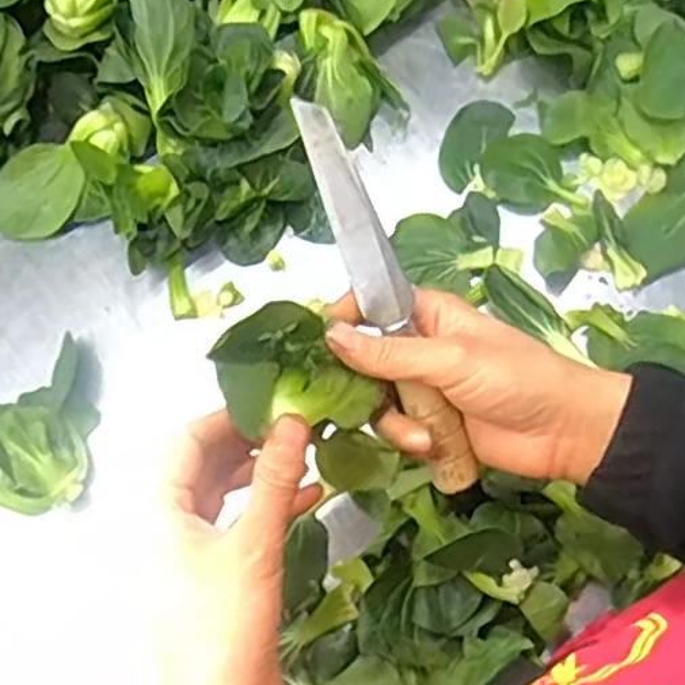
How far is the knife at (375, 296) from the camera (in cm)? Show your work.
Opposite edges: (296, 98), (468, 489)
Actual size across the view ≈ 20.7 cm
Size in the image = √((468 − 296)² + (489 − 98)²) = 427 px
Focal length ≈ 870 px
Distance = focal length × actual size ÷ size in the image = 870 × 20.7 ÷ 427 = 42.2 cm
